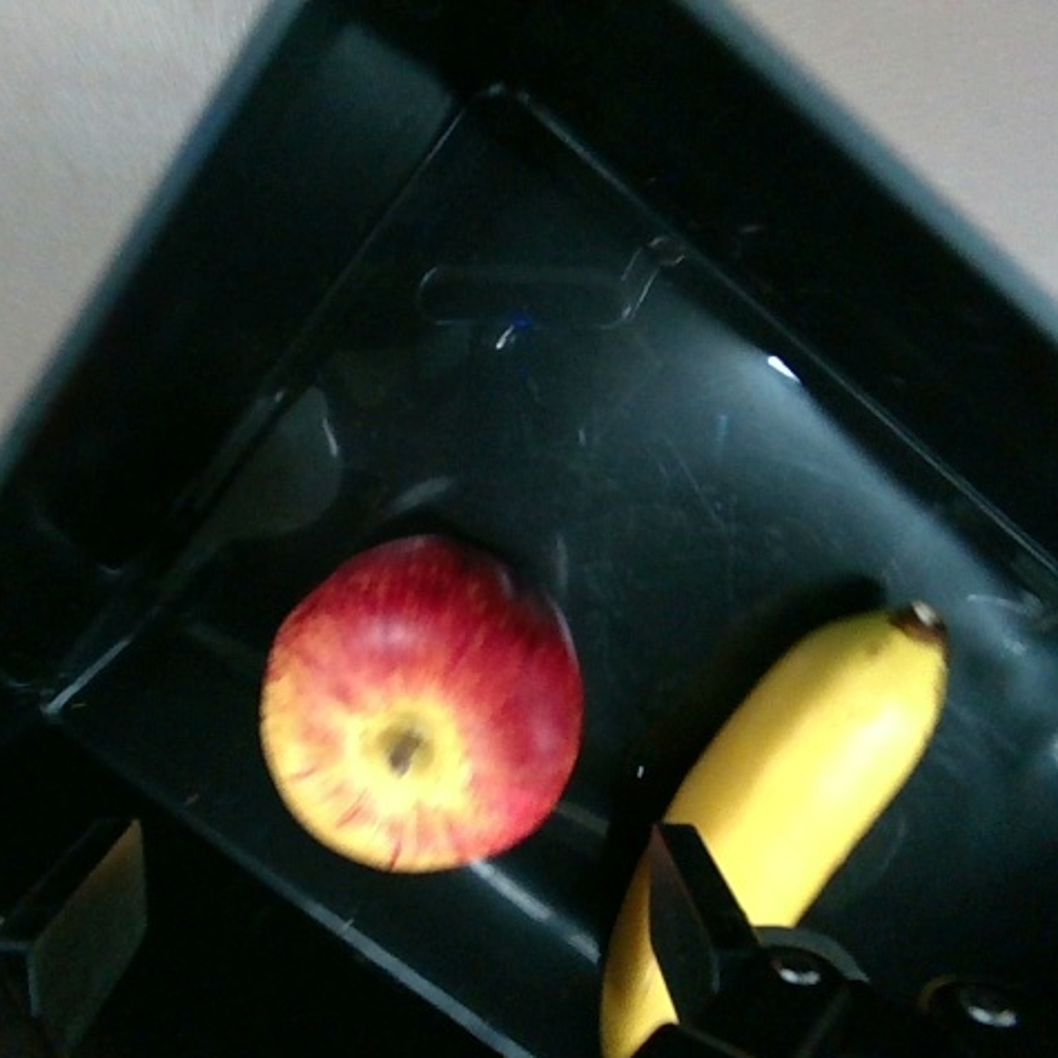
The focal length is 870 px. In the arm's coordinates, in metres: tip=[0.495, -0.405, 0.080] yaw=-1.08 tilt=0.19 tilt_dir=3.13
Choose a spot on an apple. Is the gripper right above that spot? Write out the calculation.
Apple: at (422, 700)
Spot straight below the gripper: (409, 816)
Gap right in the image: about 0.004 m
Gap up in the image: about 0.026 m
Image right, in the arm's axes = (cos(yaw), sin(yaw)) = (cos(-1.08), sin(-1.08)) = (0.471, -0.882)
Image up, in the arm's axes = (-sin(yaw), cos(yaw)) = (0.882, 0.471)
Move = gap right * image right + gap up * image up = 0.004 * (0.471, -0.882) + 0.026 * (0.882, 0.471) = (0.025, 0.009) m
New position = tip + move = (0.495, -0.405) + (0.025, 0.009) = (0.520, -0.396) m
Length of the move = sqrt(0.025^2 + 0.009^2) = 0.027 m
Lined up (within 0.02 m)? 0.027 >= 0.02, so no
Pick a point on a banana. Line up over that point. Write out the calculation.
Banana: at (807, 762)
Spot straight below the gripper: (409, 816)
Gap right in the image: about 0.091 m
Gap up in the image: about -0.002 m
Image right, in the arm's axes = (cos(yaw), sin(yaw)) = (cos(-1.08), sin(-1.08)) = (0.471, -0.882)
Image up, in the arm's axes = (-sin(yaw), cos(yaw)) = (0.882, 0.471)
Move = gap right * image right + gap up * image up = 0.091 * (0.471, -0.882) + (-0.002) * (0.882, 0.471) = (0.041, -0.081) m
New position = tip + move = (0.495, -0.405) + (0.041, -0.081) = (0.536, -0.486) m
Length of the move = sqrt(0.041^2 + (-0.081)^2) = 0.091 m
Lined up already (within 0.02 m)? 0.091 >= 0.02, so no
